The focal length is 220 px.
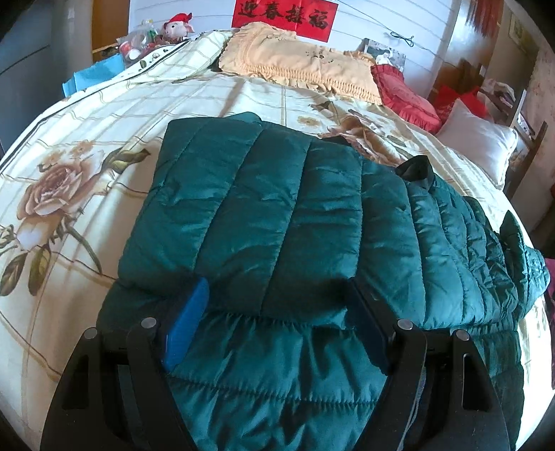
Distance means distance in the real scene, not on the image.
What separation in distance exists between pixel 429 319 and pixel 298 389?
93 mm

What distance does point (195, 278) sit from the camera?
3.98 inches

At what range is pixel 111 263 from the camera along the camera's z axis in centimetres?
14.4

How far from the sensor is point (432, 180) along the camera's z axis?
0.245 meters

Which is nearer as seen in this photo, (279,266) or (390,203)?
(279,266)

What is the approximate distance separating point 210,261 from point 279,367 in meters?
0.069

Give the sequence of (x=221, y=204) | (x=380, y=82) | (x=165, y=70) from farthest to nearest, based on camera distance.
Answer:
1. (x=380, y=82)
2. (x=165, y=70)
3. (x=221, y=204)

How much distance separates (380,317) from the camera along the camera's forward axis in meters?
0.075

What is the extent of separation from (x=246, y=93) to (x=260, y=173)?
12.96 inches

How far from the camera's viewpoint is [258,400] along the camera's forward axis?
0.277ft

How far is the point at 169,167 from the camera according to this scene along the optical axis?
14.7cm

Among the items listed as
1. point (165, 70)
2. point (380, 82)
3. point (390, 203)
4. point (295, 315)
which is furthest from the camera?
point (380, 82)

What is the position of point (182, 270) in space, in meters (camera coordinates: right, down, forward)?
(-0.054, 0.026, 0.115)

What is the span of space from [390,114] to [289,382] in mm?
868

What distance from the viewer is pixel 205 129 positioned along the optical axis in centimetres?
17.5

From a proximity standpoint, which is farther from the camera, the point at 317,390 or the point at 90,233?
the point at 90,233

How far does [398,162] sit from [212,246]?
1.070 feet

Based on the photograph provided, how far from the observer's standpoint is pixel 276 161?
162 millimetres

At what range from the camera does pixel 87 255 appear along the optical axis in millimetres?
139

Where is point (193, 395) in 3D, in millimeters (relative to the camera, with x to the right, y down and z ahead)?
(-42, 86, 80)

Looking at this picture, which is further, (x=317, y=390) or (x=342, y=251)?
(x=342, y=251)

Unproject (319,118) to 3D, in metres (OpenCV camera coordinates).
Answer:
(0.081, -0.204, 0.381)

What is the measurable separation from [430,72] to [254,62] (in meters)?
0.983
